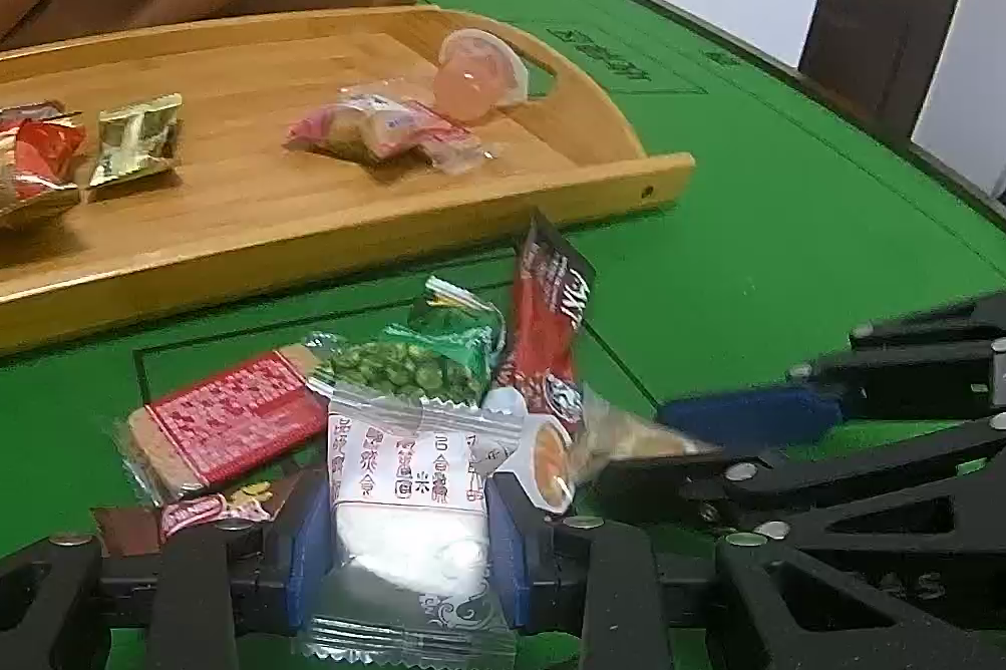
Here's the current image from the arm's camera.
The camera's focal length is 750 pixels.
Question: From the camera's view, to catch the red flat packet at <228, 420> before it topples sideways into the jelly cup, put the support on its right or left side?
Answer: Right.

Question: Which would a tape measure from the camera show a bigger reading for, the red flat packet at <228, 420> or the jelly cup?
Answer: The jelly cup.

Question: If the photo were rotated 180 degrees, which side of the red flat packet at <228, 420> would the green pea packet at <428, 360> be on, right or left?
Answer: Left.

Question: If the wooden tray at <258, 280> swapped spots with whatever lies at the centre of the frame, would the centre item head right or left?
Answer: Left.

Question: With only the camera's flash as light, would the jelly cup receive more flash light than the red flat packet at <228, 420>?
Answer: No.

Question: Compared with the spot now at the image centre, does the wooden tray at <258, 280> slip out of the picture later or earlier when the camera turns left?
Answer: Later.

